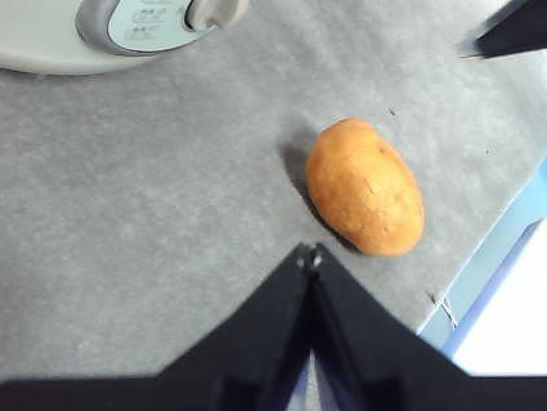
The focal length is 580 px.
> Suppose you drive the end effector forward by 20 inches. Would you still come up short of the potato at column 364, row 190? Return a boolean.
false
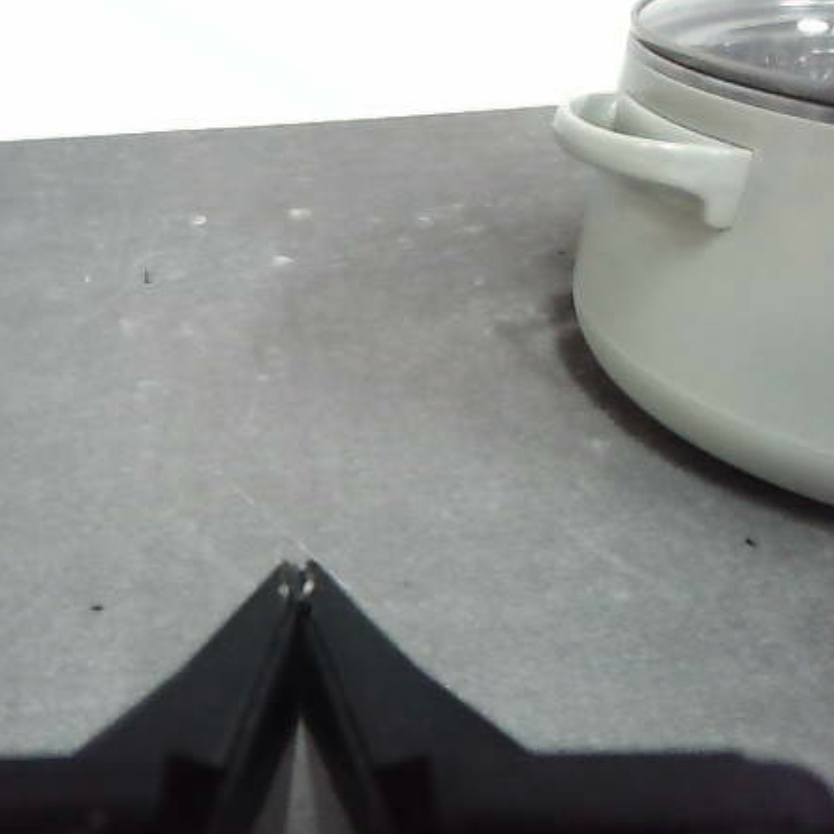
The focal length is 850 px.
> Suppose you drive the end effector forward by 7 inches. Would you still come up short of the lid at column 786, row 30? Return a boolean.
true
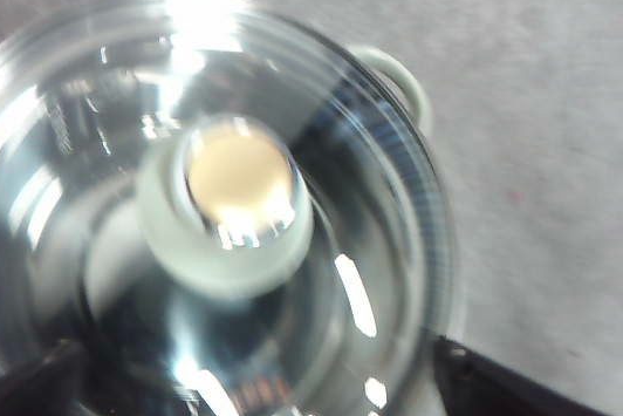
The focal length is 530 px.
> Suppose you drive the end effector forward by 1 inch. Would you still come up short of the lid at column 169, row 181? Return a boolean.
true
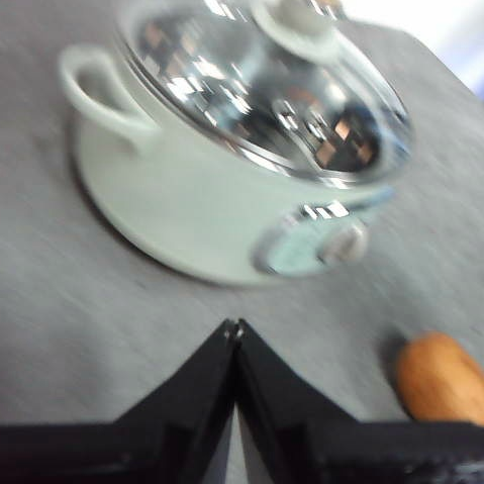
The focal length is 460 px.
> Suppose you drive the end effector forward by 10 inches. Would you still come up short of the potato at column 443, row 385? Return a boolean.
false
